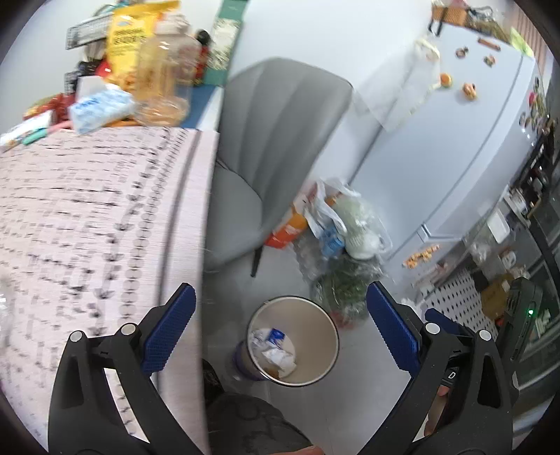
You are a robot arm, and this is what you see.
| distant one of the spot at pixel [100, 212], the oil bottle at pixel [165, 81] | the oil bottle at pixel [165, 81] |
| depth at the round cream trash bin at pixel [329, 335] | 51.7 cm |
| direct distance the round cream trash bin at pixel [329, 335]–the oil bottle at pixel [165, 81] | 69.2 cm |
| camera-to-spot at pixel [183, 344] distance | 13.9 cm |
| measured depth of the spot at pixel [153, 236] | 19.2 cm |
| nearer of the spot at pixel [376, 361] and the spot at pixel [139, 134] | the spot at pixel [139, 134] |
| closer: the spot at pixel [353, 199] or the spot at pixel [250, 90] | the spot at pixel [250, 90] |
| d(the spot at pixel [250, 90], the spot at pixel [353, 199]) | 59.8 cm |
